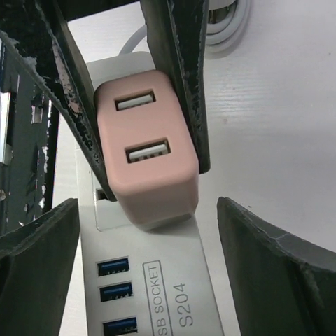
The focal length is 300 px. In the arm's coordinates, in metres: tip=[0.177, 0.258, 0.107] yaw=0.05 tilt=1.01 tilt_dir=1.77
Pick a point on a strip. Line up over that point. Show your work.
Strip: pixel (164, 281)
Spot straight below the gripper: (177, 202)
Gap right in the image ≈ 0.014 m, ignoring height (the point only appears left of the landing spot because of the viewpoint)
Gap up in the image ≈ -0.029 m
Image right, in the arm's axes = (cos(yaw), sin(yaw)) = (cos(0.05), sin(0.05)) = (0.999, 0.050)
Image up, in the arm's axes = (-sin(yaw), cos(yaw)) = (-0.050, 0.999)
Move = gap right × image right + gap up × image up = 0.014 × (0.999, 0.050) + (-0.029) × (-0.050, 0.999) = (0.015, -0.028) m
New position = tip + move = (0.177, 0.258) + (0.015, -0.028) = (0.192, 0.230) m
Length of the move = √(0.015² + (-0.028)²) = 0.032 m
Lined up to begin with (within 0.02 m)? 0.032 ≥ 0.02, so no
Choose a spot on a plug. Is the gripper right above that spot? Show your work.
Plug: pixel (148, 155)
Spot straight below the gripper: (177, 202)
Gap right in the image ≈ 0.016 m, ignoring height (the point only appears left of the landing spot because of the viewpoint)
Gap up in the image ≈ 0.014 m
Image right, in the arm's axes = (cos(yaw), sin(yaw)) = (cos(0.05), sin(0.05)) = (0.999, 0.050)
Image up, in the arm's axes = (-sin(yaw), cos(yaw)) = (-0.050, 0.999)
Move = gap right × image right + gap up × image up = 0.016 × (0.999, 0.050) + 0.014 × (-0.050, 0.999) = (0.015, 0.015) m
New position = tip + move = (0.177, 0.258) + (0.015, 0.015) = (0.192, 0.273) m
Length of the move = √(0.015² + 0.015²) = 0.021 m
Lined up (within 0.02 m)? 0.021 ≥ 0.02, so no
